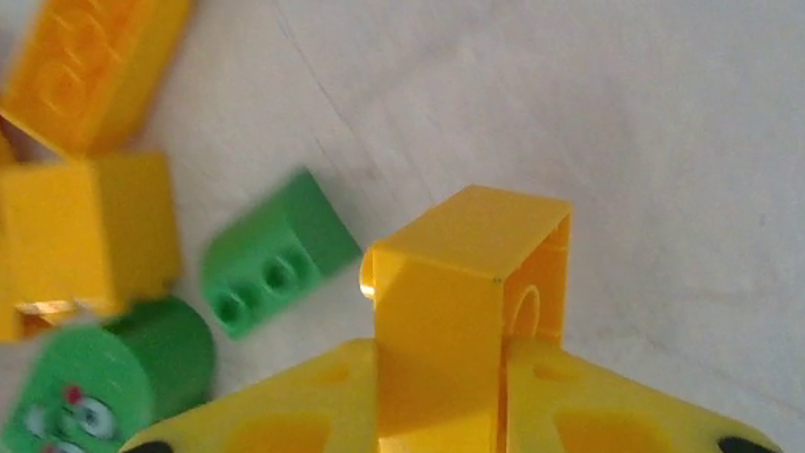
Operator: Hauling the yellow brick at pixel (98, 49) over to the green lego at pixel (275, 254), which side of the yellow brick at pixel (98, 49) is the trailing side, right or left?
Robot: left
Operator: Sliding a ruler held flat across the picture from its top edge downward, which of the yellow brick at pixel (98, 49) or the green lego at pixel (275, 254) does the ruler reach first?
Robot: the yellow brick
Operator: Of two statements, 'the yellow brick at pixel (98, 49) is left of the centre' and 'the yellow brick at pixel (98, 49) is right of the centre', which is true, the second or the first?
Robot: the first
